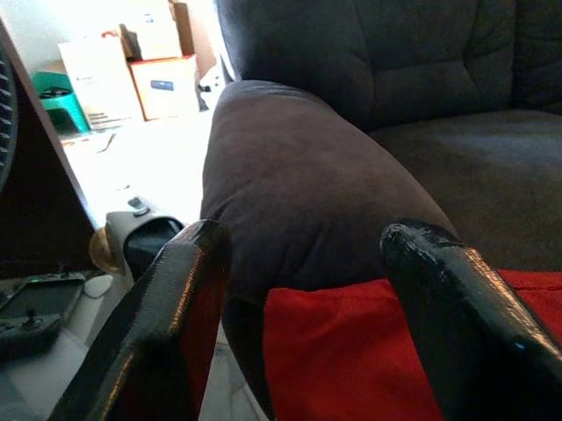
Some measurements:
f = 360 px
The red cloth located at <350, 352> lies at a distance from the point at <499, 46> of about 90.1 cm.
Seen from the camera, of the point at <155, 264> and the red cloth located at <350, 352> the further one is the red cloth located at <350, 352>.
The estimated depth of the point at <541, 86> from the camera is 87.3 cm.
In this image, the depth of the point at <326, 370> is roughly 26.0 cm.
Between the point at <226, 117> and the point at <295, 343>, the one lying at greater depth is the point at <226, 117>.
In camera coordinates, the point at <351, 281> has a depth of 30.0 cm.
